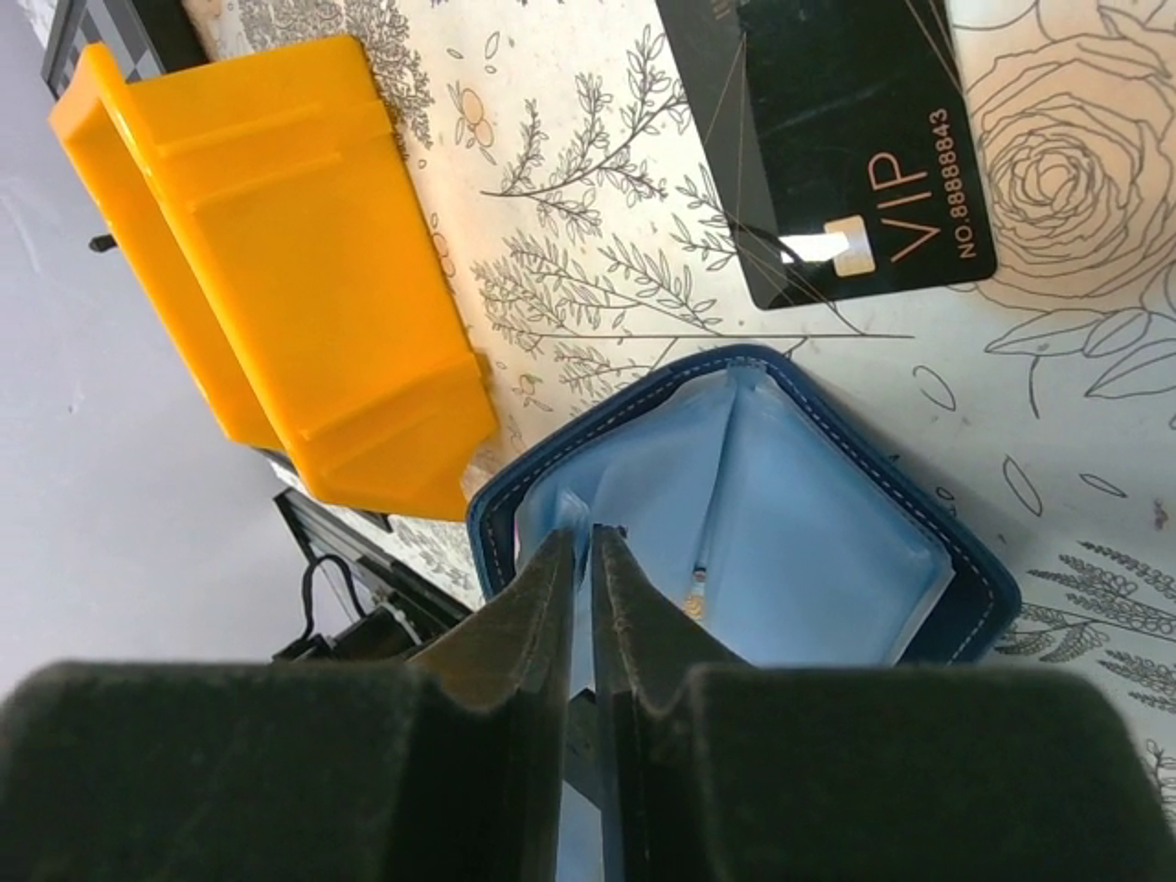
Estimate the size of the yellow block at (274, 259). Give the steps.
Actual size ≈ 14.2 cm
Edge pixels: (199, 69), (372, 508)
Apparent size = √((372 - 199)² + (508 - 69)²) = 472 px
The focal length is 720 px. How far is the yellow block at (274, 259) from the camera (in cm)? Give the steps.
Distance from the camera = focal length · actual size / apparent size = 720 · 14.2 / 472 = 21.7 cm
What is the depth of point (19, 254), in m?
0.612
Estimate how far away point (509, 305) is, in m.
0.243
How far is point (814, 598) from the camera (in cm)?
17.2
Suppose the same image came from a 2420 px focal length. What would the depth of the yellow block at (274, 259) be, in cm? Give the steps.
Distance from the camera = focal length · actual size / apparent size = 2420 · 14.2 / 472 = 72.8 cm
